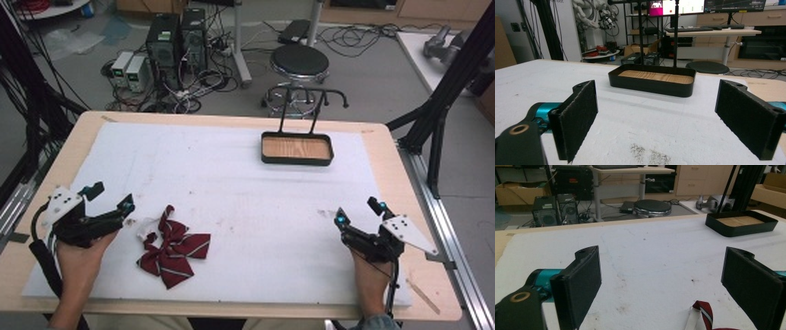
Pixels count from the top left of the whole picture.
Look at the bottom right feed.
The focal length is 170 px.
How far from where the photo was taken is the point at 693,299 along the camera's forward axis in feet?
0.787

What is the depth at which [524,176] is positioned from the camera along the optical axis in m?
2.341

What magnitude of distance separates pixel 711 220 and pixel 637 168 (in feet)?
4.138

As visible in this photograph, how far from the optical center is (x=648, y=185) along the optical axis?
2708 millimetres

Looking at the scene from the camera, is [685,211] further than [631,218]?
Yes

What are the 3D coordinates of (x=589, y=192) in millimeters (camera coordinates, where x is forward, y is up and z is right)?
(2508, 838, -766)

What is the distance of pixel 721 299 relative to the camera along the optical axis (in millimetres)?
241

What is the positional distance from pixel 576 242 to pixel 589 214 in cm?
176.7

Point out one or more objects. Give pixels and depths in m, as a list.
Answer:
- bow (704, 311): 0.187 m

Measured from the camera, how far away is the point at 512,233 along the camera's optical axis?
40.1cm

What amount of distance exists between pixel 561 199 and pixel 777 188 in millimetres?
2398

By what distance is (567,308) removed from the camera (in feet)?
0.224

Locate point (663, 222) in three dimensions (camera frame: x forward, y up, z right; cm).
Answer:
(47.8, 7.3, 6.6)

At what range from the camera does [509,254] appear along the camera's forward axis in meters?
0.308

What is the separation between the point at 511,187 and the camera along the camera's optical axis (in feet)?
6.628

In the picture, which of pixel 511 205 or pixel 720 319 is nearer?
pixel 720 319

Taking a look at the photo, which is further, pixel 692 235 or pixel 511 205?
pixel 511 205

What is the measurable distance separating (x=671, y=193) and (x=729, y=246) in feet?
8.895
